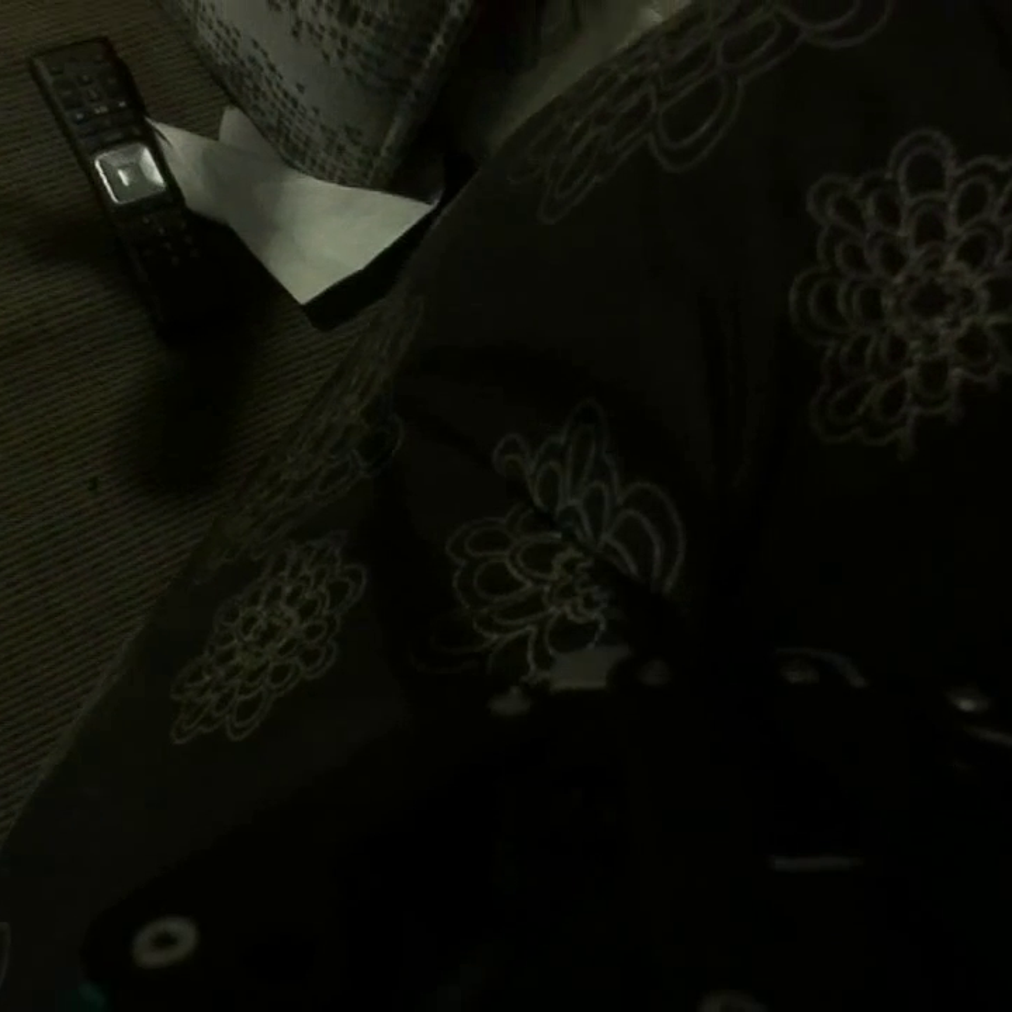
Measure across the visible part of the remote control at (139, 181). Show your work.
Real span ≈ 4.4 cm
Edges: (100, 201), (166, 169)
Apparent span = √((166 - 100)² + (201 - 169)²) = 73 px
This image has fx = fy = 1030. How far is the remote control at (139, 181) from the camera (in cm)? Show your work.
Depth = focal length · real span / apparent span = 1030 · 4.4 / 73 = 62.1 cm
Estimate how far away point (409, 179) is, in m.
0.648
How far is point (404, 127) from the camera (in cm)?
59.1
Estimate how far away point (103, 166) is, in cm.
62.4
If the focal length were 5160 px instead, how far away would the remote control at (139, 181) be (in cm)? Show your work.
Depth = focal length · real span / apparent span = 5160 · 4.4 / 73 = 311.0 cm
